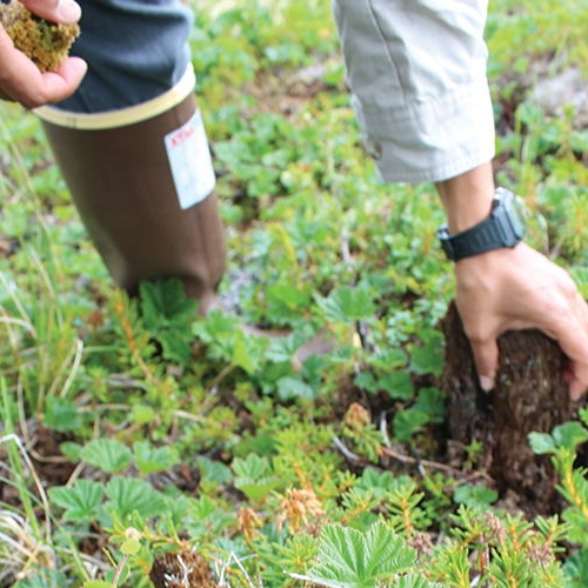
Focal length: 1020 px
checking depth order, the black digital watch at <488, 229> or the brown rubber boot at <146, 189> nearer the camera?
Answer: The black digital watch, it seems.
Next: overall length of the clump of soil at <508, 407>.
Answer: It's about 20.4 cm long.
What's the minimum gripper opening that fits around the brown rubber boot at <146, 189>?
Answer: The brown rubber boot at <146, 189>: about 14.9 cm.
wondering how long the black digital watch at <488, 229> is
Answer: 7.8 cm end to end.
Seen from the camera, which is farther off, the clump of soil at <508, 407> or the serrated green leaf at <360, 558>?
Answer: I'd go with the clump of soil.
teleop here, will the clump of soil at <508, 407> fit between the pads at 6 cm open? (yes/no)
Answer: No.
